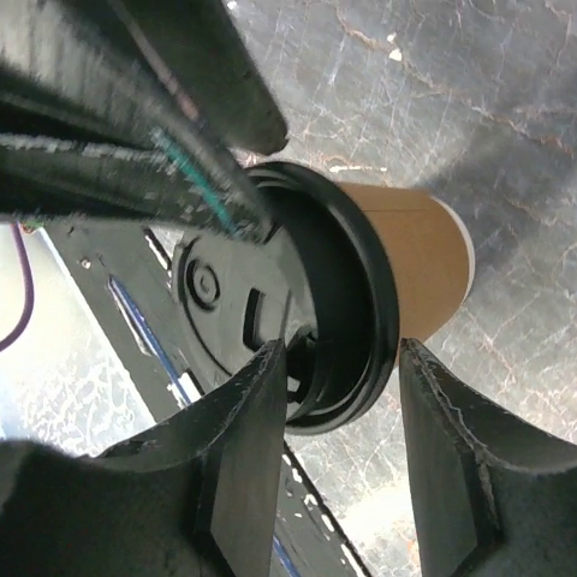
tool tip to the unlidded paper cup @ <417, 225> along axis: 5 centimetres
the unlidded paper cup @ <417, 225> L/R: right
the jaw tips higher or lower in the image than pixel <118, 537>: higher
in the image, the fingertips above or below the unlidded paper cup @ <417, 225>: below
